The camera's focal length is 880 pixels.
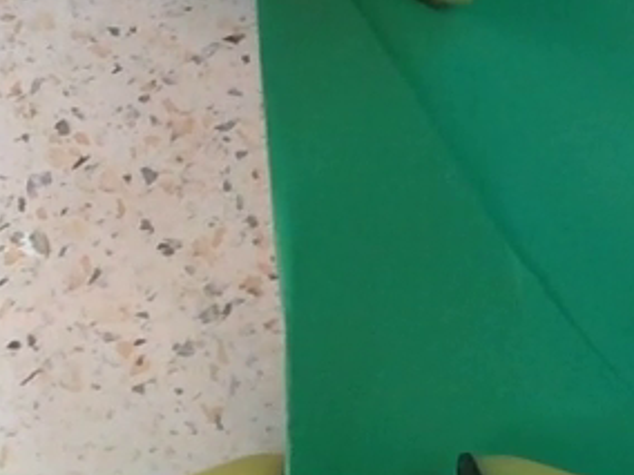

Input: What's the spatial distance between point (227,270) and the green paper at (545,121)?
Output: 5.7 cm
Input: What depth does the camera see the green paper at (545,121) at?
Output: Around 14.0 cm.
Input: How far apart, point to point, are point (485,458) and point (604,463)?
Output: Looks like 5.0 cm.
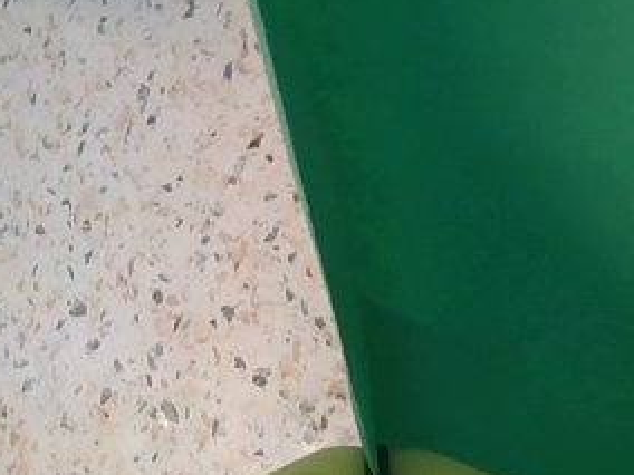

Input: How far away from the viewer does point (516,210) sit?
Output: Approximately 11.4 cm.
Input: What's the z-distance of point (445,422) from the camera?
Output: The depth is 11.8 cm.
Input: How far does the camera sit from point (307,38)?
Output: Looks like 14.1 cm.
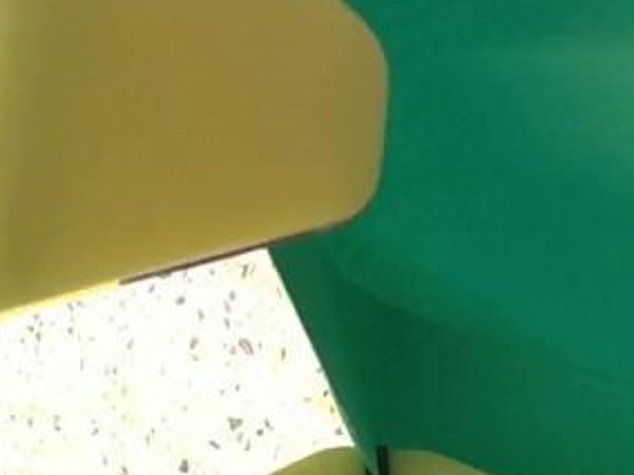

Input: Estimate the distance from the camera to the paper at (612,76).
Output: Depth: 11.8 cm.
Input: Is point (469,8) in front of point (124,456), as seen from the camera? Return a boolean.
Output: True
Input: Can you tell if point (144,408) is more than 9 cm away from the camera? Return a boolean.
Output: True
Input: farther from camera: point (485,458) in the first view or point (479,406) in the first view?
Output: Point (479,406) in the first view sits farther back.
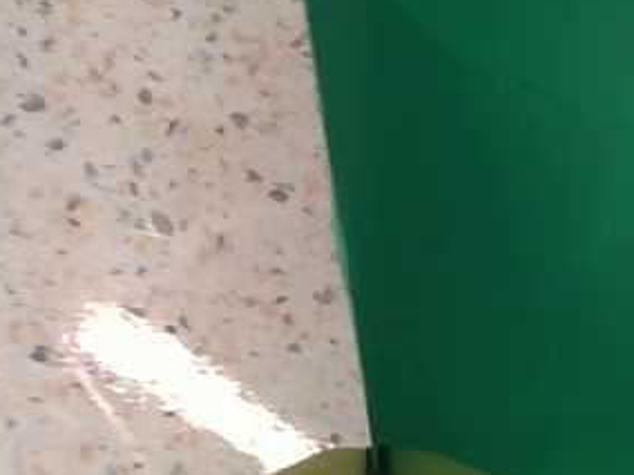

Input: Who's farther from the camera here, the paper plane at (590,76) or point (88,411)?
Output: Point (88,411) lies farther out.
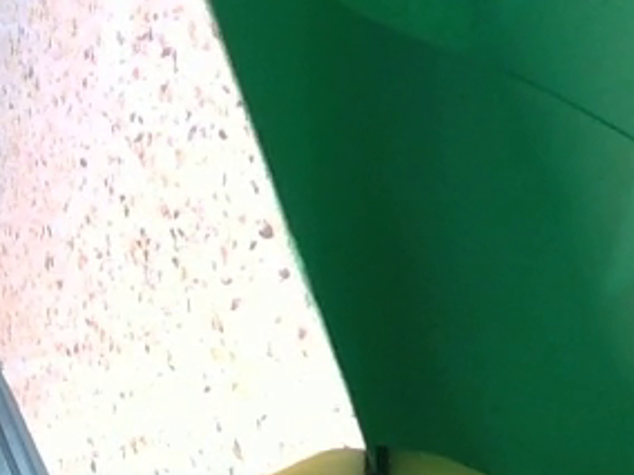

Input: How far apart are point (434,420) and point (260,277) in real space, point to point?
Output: Approximately 5.1 cm.
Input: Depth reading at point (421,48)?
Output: About 10.1 cm.
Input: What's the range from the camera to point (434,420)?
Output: Around 10.5 cm.
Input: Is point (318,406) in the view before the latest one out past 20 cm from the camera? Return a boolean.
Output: False
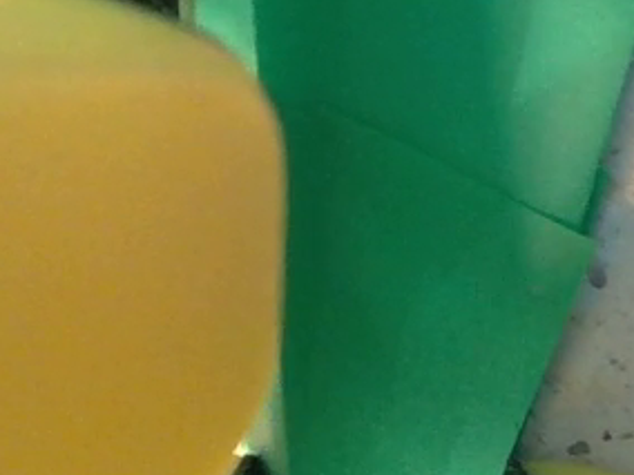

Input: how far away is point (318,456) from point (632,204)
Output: Around 4.3 cm.
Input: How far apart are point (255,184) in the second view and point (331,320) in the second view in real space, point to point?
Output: About 2.8 cm.
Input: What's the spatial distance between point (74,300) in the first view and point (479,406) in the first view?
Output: That's roughly 6.3 cm.
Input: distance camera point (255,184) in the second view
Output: Depth: 14.4 cm.
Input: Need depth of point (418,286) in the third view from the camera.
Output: Approximately 13.6 cm.
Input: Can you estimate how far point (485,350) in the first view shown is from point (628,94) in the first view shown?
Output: Looks like 5.4 cm.
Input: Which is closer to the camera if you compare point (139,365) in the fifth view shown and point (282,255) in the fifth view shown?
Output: Point (282,255) in the fifth view shown.
